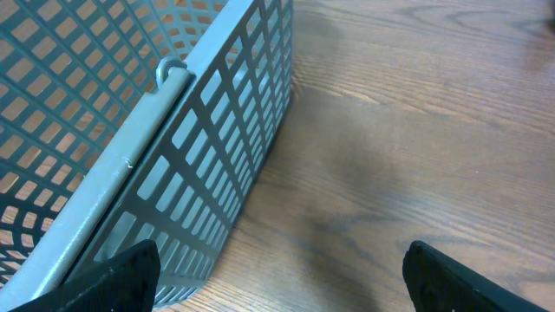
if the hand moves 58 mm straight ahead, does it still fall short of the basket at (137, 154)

No

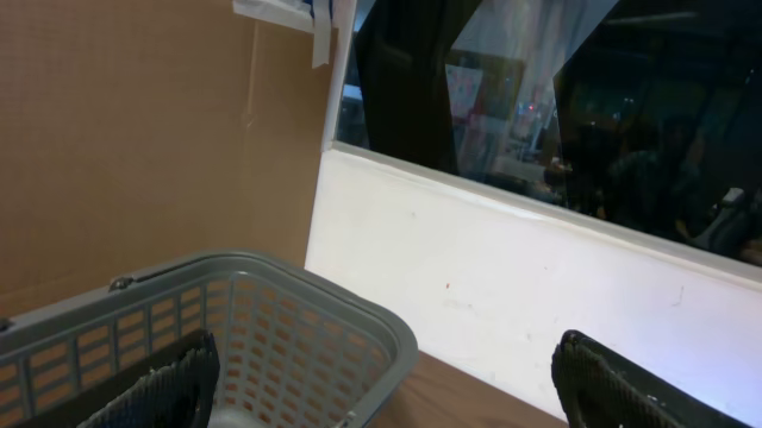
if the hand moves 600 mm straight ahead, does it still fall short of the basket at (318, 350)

No

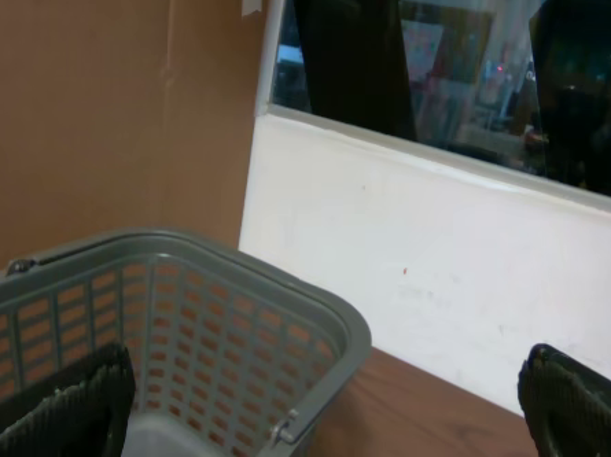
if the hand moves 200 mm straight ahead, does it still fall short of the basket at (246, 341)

Yes

